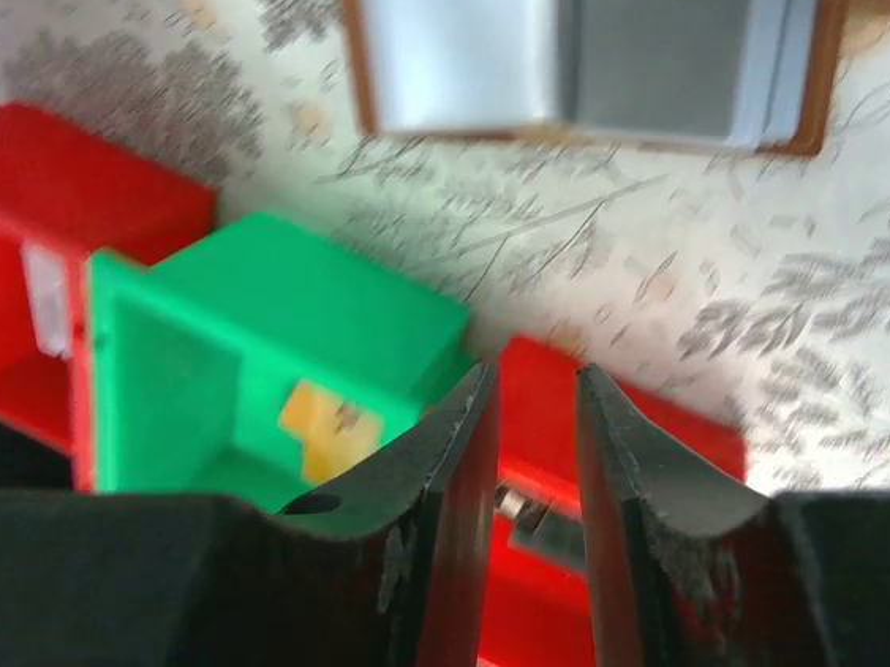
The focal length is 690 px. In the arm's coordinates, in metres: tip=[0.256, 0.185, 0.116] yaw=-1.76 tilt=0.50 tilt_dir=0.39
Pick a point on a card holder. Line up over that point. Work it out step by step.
Card holder: pixel (628, 26)
Where the gripper would land: (629, 213)
Error right in the image ≈ 0.000 m
Error up in the image ≈ 0.065 m
Image right, in the arm's axes = (cos(yaw), sin(yaw)) = (cos(-1.76), sin(-1.76)) = (-0.188, -0.982)
Image up, in the arm's axes = (-sin(yaw), cos(yaw)) = (0.982, -0.188)
Move = error right × image right + error up × image up = 0.000 × (-0.188, -0.982) + 0.065 × (0.982, -0.188) = (0.064, -0.012) m
New position = tip + move = (0.256, 0.185) + (0.064, -0.012) = (0.320, 0.173) m
Length of the move = √(0.064² + (-0.012)²) = 0.065 m
Lined up before moving (within 0.02 m)? 0.065 ≥ 0.02, so no
